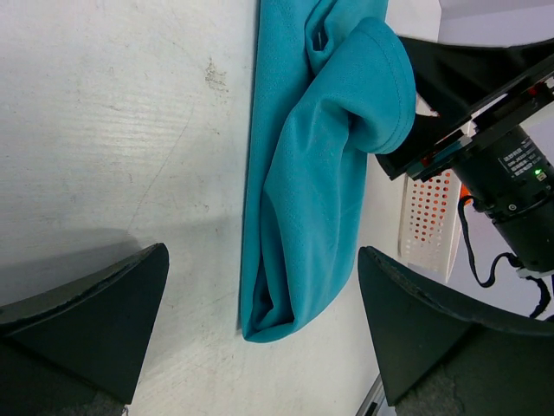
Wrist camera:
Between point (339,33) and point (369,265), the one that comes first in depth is point (369,265).
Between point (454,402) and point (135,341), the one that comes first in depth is point (454,402).
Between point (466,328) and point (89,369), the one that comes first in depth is point (466,328).
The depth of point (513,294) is 71 centimetres.
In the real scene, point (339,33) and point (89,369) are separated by 23 centimetres, point to point.
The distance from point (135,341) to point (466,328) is 10 centimetres.
